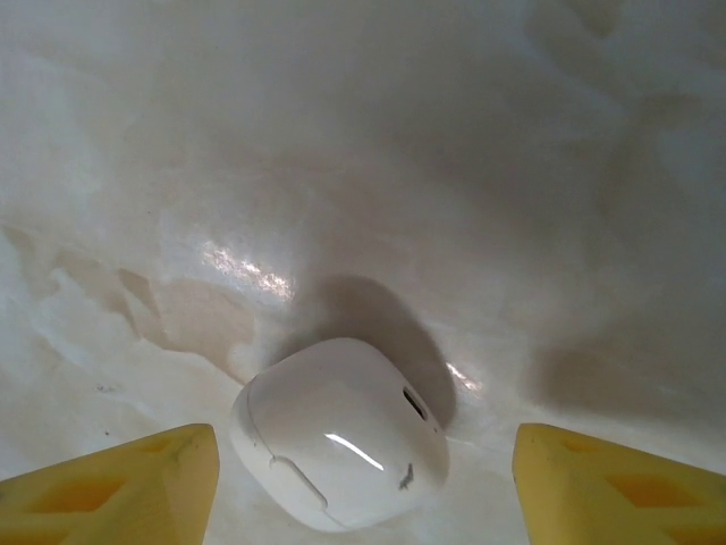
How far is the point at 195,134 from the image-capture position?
3.76 inches

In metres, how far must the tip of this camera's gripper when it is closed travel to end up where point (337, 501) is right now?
0.017

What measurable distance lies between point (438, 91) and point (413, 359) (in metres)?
0.058

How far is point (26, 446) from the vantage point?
0.163 meters

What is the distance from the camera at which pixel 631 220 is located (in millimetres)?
81

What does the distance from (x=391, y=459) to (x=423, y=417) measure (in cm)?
1.1

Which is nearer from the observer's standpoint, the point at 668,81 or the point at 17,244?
the point at 668,81

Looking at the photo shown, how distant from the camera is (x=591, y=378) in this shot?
0.095 meters

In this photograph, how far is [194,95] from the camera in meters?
0.092

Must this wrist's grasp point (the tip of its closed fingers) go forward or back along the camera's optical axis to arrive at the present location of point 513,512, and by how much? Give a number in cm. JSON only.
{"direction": "forward", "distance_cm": 2.3}

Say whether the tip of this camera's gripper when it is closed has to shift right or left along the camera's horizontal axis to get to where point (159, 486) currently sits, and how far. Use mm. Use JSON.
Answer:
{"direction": "left", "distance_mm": 33}

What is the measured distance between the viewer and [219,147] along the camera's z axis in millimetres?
95

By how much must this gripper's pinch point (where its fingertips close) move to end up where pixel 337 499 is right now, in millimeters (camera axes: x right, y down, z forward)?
(-6, 14, 6)

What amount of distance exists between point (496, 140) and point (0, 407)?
185 mm

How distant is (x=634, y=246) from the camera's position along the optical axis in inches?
3.24

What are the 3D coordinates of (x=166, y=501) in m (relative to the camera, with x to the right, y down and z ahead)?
(-0.032, 0.036, 0.072)

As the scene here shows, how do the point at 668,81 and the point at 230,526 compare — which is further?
the point at 230,526

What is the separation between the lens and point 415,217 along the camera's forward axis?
9.1 cm

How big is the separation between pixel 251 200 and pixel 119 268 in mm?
46

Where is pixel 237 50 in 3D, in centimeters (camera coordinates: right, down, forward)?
(-2.4, -4.4, 8.6)

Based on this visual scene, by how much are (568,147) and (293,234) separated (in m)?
0.058

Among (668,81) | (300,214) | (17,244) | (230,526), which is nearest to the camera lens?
(668,81)

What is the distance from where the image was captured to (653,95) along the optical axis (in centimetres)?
7.2

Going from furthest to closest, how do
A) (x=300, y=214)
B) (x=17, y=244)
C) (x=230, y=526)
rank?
(x=230, y=526) > (x=17, y=244) > (x=300, y=214)

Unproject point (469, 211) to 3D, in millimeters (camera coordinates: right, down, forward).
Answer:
(21, -13, 88)

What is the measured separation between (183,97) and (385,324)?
65 millimetres

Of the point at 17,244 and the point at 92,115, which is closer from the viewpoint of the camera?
the point at 92,115
